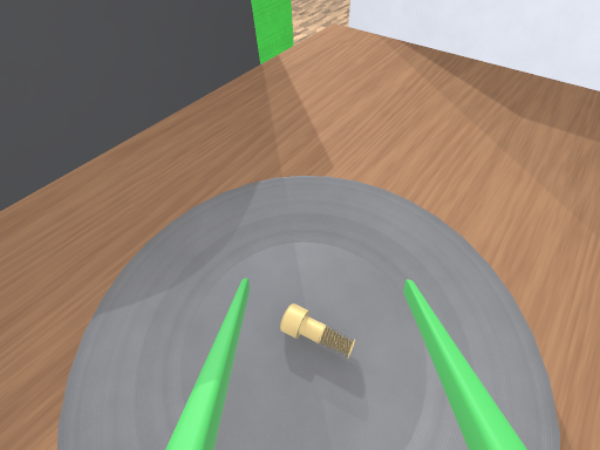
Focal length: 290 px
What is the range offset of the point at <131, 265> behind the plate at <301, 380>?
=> About 0.031 m.
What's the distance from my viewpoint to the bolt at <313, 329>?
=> Its depth is about 0.173 m.
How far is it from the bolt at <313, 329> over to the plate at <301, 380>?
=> I'd say 0.030 m.
